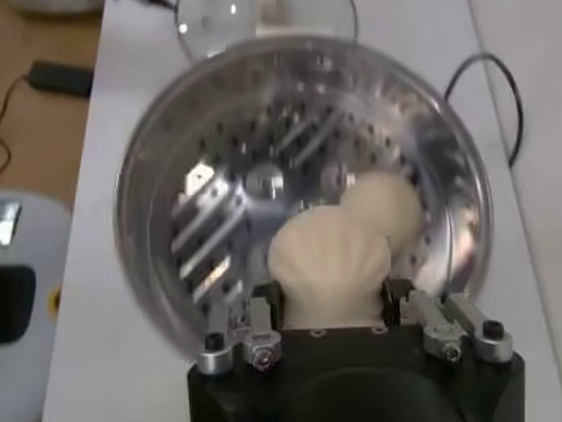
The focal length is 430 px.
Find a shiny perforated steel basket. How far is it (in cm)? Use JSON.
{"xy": [295, 112], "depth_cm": 44.3}
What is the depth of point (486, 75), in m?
0.673
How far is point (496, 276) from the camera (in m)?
0.565
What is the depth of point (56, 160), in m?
1.298
